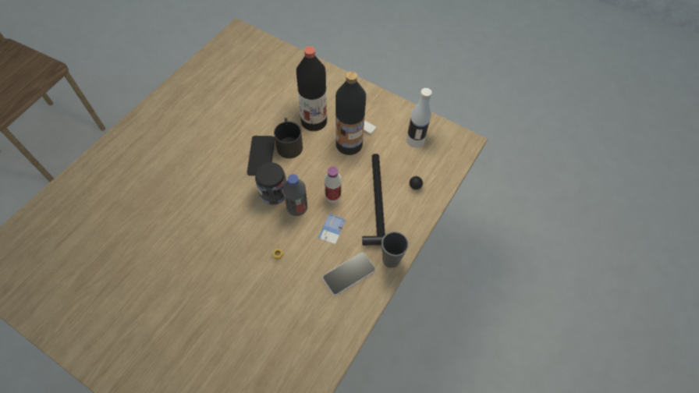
the point at (554, 383)/the mug at (287, 136) closer to camera:
the mug at (287, 136)
depth reading for the bottle at (332, 185):
1.4 m
depth at the ball at (416, 182):
1.5 m
camera range to the phone at (260, 152):
1.5 m
the point at (289, 221) distance from lens:
1.4 m
distance from camera to the point at (363, 243):
1.4 m
